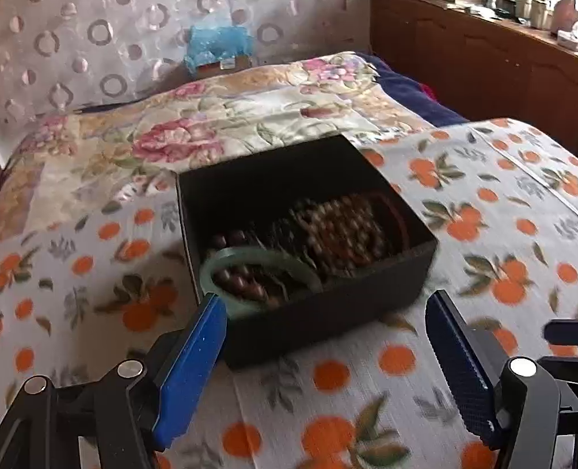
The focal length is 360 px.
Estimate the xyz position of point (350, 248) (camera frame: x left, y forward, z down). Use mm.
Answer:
(-40, 228, 10)

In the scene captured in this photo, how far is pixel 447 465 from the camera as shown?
142 millimetres

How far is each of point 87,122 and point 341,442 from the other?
130.6 centimetres

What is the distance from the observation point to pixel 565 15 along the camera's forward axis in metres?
0.912

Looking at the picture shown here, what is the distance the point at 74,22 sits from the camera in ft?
4.456

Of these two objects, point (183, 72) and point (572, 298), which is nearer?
point (572, 298)

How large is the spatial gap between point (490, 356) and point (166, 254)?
237mm

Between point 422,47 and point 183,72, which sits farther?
point 183,72

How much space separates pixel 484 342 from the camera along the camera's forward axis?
0.268 ft

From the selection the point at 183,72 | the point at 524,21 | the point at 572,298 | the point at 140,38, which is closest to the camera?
the point at 572,298

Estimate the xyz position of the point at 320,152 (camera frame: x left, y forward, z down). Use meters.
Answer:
(-0.024, 0.260, -0.062)

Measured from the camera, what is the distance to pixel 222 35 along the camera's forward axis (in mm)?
1698

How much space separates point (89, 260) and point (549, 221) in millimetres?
396

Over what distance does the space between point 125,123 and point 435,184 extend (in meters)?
1.110

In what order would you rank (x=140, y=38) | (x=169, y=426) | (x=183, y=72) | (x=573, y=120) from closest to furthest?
(x=169, y=426), (x=573, y=120), (x=140, y=38), (x=183, y=72)

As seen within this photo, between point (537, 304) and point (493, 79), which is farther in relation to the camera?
point (493, 79)

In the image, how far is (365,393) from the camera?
0.584ft

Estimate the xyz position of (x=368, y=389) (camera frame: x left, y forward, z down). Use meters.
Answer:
(-0.042, 0.180, 0.087)

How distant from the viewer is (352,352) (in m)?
0.197

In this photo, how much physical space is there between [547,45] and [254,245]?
4.490 feet

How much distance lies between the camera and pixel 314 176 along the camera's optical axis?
0.270m

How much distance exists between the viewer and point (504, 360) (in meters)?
0.075

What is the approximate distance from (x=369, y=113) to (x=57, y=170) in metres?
0.967
